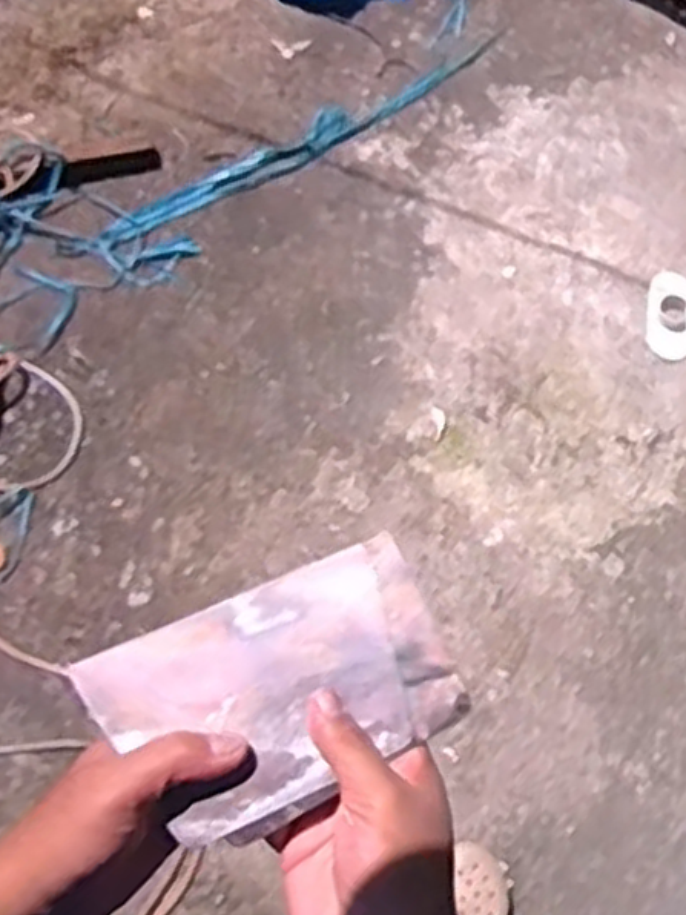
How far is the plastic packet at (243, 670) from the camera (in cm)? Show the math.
Edge pixels: (116, 751), (429, 611)
Real size ≈ 16.1 cm
Size in pixels = √((429 - 116)² + (751 - 611)²) = 343 px
Focal length ≈ 1030 px
Depth = focal length × real size / size in pixels = 1030 × 16.1 / 343 = 48.3 cm
